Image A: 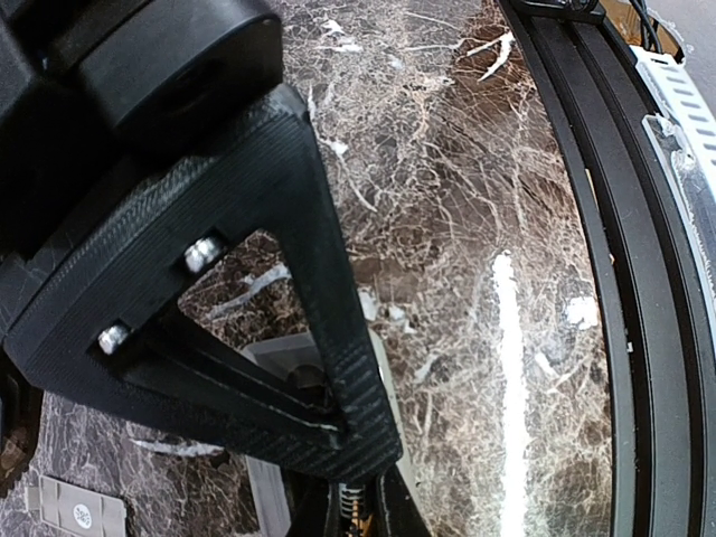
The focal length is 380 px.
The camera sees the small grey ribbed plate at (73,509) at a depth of 11 cm.
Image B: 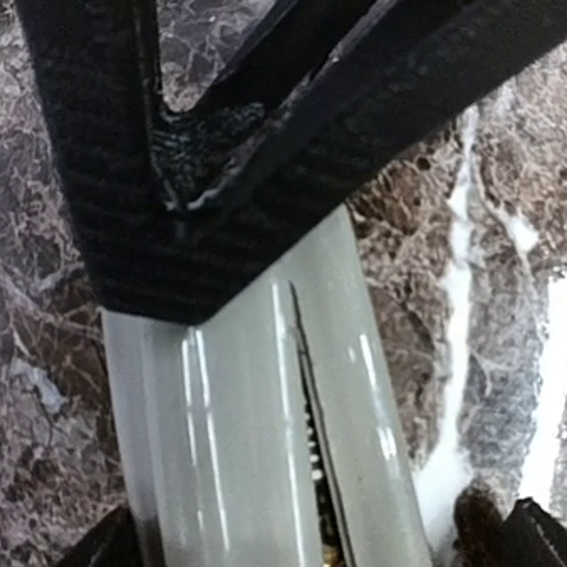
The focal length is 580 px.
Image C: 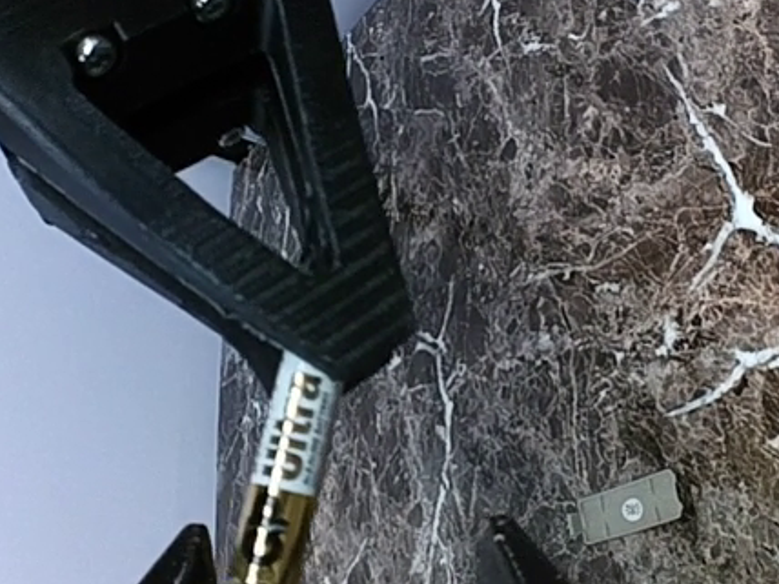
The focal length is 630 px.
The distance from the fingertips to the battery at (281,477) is 2 cm.
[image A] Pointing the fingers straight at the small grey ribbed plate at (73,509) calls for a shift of 12 cm left and 5 cm down.
